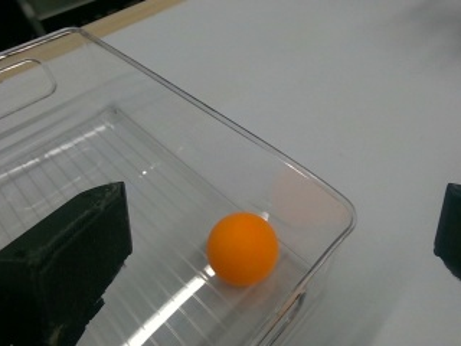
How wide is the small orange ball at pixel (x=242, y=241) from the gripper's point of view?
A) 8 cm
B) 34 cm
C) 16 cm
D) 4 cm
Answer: D
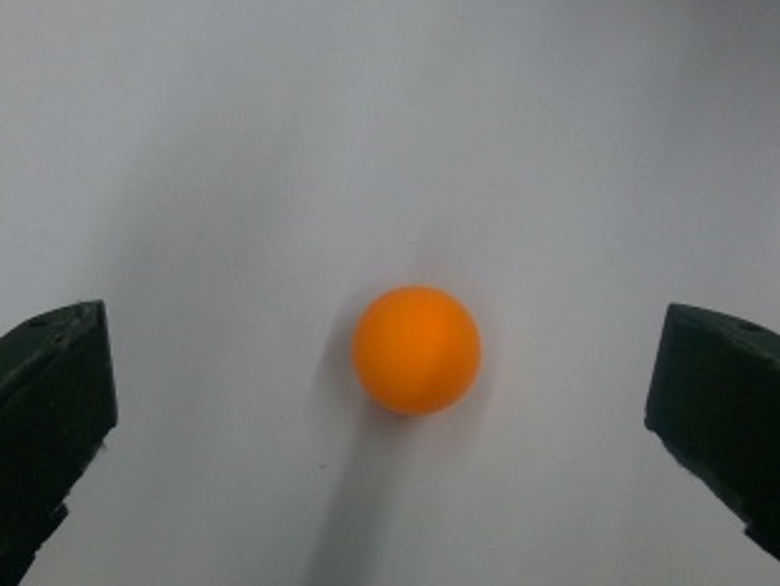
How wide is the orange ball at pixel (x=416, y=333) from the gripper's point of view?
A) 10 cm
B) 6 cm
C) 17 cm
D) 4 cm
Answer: D
